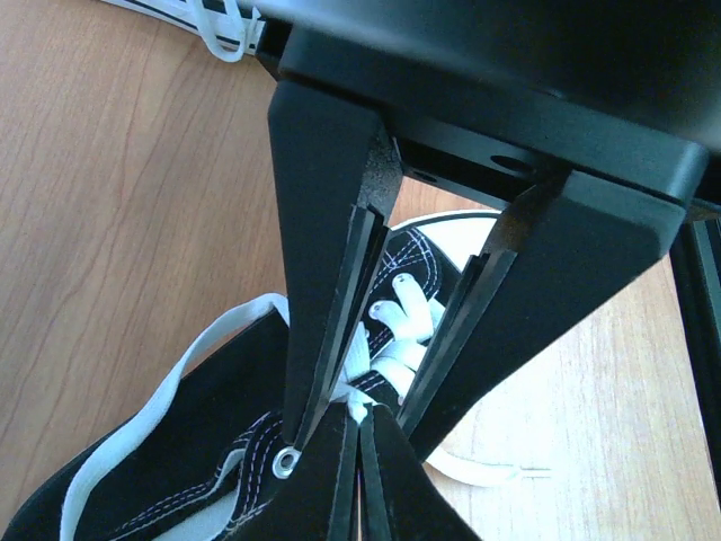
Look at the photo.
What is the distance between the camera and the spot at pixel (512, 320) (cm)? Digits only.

7.7

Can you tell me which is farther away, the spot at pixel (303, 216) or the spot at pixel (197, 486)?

spot at pixel (197, 486)

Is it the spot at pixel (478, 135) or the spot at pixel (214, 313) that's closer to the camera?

spot at pixel (478, 135)

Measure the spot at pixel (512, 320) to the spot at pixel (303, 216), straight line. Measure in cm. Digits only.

4.1

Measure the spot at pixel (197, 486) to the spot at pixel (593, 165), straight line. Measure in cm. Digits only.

15.3

